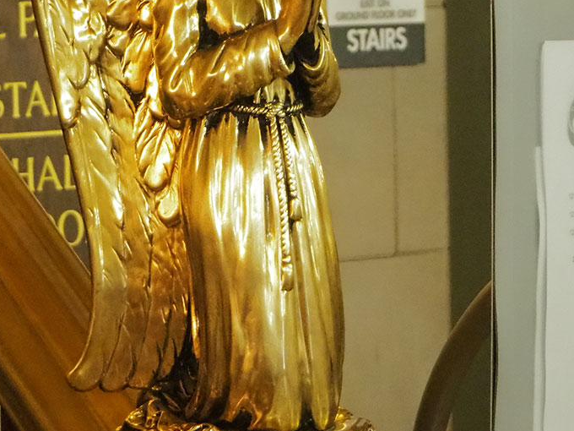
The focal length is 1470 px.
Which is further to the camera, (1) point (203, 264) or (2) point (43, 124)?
(2) point (43, 124)

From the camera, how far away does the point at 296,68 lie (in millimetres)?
906

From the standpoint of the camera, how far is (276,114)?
35.0 inches

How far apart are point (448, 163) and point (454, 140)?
0.09 metres

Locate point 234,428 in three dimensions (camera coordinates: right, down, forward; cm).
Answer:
(-3, 12, 83)

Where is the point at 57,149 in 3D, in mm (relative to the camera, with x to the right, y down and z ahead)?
(-483, -139, 3076)

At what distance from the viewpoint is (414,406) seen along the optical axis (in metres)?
3.47

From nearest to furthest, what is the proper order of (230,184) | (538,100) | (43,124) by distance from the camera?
1. (230,184)
2. (538,100)
3. (43,124)

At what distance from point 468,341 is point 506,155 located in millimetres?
432

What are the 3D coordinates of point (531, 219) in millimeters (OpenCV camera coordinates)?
(247, 3, 1512)

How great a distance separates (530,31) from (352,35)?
1.82 meters

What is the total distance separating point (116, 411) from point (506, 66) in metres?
0.70

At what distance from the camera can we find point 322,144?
3326 mm

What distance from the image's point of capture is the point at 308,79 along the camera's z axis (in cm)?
91

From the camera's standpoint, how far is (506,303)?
4.93ft

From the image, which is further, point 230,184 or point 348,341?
point 348,341

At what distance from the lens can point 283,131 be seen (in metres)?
0.89

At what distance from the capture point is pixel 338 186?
3.36 metres

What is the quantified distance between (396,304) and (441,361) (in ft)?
5.08

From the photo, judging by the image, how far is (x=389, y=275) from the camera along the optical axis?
3.42 m

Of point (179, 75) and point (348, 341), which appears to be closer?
point (179, 75)

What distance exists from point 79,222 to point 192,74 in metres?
2.27

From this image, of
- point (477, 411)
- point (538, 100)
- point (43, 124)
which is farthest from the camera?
point (477, 411)
